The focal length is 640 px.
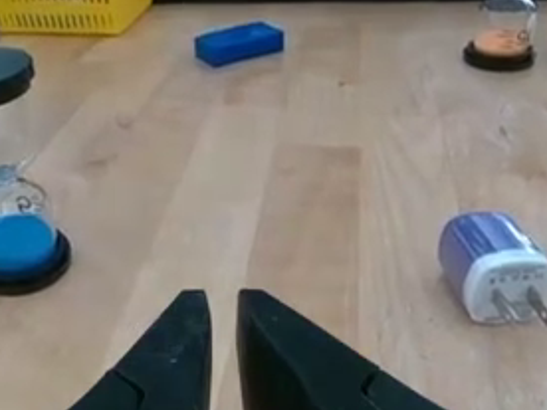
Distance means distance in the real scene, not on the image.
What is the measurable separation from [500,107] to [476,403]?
0.236 metres

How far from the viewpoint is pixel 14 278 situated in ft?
0.864

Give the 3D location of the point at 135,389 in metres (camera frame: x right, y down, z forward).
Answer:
(-0.015, 0.020, 0.068)

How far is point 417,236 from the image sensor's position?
1.003 ft

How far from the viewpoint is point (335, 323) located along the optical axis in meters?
0.258

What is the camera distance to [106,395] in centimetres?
6.7

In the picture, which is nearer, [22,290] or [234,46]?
[22,290]

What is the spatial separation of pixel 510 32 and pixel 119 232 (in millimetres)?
308

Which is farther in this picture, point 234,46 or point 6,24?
point 6,24

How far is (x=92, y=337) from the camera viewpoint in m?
0.246

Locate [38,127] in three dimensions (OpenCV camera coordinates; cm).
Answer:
(-15.3, -5.1, 40.0)

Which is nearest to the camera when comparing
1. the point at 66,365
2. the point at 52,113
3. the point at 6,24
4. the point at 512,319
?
the point at 66,365

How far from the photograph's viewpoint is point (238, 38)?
0.484 m

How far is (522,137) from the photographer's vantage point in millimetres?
387

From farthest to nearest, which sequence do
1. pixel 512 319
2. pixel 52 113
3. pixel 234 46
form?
pixel 234 46 > pixel 52 113 > pixel 512 319

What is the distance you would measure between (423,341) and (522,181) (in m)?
0.132

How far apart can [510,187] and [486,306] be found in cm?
10.7

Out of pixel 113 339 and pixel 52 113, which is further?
pixel 52 113

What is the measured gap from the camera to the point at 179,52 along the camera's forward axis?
50.6 cm

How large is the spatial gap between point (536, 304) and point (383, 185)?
4.24 inches

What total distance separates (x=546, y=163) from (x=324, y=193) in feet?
0.387

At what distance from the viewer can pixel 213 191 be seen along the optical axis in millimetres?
337

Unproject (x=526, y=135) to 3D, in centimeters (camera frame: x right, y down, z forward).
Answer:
(13.8, -3.9, 38.7)
